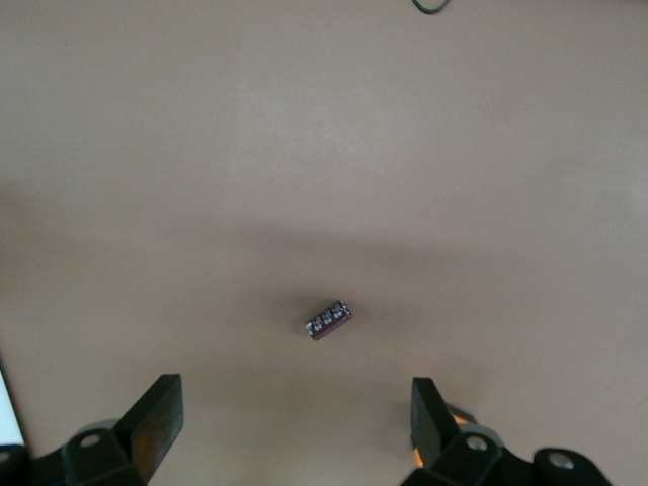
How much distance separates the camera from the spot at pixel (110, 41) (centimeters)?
about 50.6 cm
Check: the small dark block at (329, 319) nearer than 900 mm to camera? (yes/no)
yes
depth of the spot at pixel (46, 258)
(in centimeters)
about 55.8 cm
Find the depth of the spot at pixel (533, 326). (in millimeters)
about 564 mm
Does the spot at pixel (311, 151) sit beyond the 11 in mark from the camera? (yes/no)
yes
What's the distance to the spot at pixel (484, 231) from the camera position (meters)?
about 0.542 m
